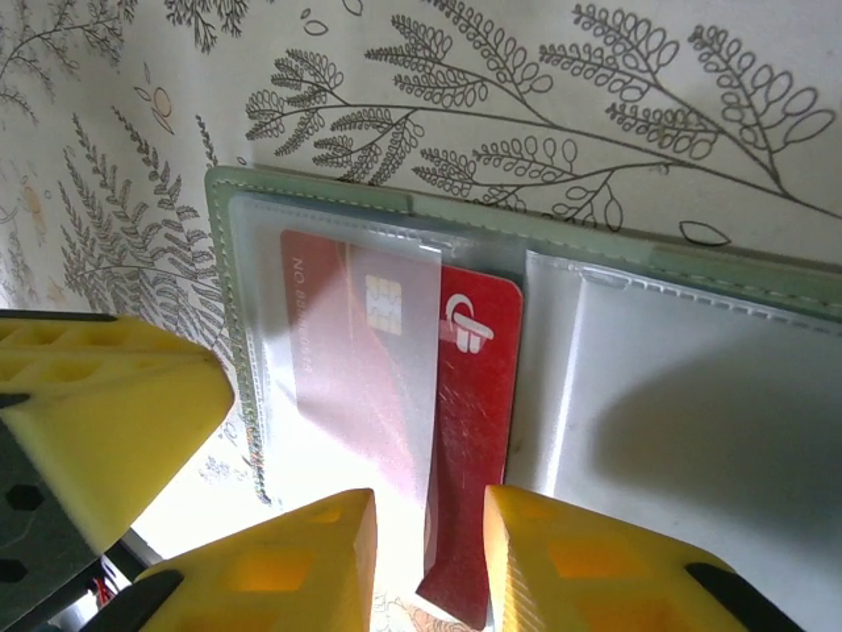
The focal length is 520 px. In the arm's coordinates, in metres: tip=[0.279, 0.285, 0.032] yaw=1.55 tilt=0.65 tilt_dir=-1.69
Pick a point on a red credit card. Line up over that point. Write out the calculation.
Red credit card: pixel (474, 435)
Going straight down, the gripper lands at: (463, 479)
Error right in the picture: about 0.003 m
Error up in the picture: about 0.011 m
Picture right, in the arm's axes = (cos(yaw), sin(yaw)) = (cos(1.55), sin(1.55)) = (0.021, 1.000)
Picture up, in the arm's axes = (-sin(yaw), cos(yaw)) = (-1.000, 0.021)
Move = error right * picture right + error up * picture up = 0.003 * (0.021, 1.000) + 0.011 * (-1.000, 0.021) = (-0.011, 0.003) m
New position = tip + move = (0.279, 0.285) + (-0.011, 0.003) = (0.268, 0.288) m
Length of the move = sqrt((-0.011)^2 + 0.003^2) = 0.011 m
Lined up to begin with (within 0.02 m)? 0.011 < 0.02, so yes
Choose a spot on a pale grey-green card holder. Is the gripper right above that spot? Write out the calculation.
Pale grey-green card holder: pixel (395, 200)
Going straight down, the gripper lands at: (463, 479)
Error right in the picture: about -0.020 m
Error up in the picture: about 0.052 m
Picture right, in the arm's axes = (cos(yaw), sin(yaw)) = (cos(1.55), sin(1.55)) = (0.021, 1.000)
Picture up, in the arm's axes = (-sin(yaw), cos(yaw)) = (-1.000, 0.021)
Move = error right * picture right + error up * picture up = -0.020 * (0.021, 1.000) + 0.052 * (-1.000, 0.021) = (-0.052, -0.019) m
New position = tip + move = (0.279, 0.285) + (-0.052, -0.019) = (0.227, 0.266) m
Length of the move = sqrt((-0.052)^2 + (-0.019)^2) = 0.055 m
Lined up (within 0.02 m)? 0.055 >= 0.02, so no
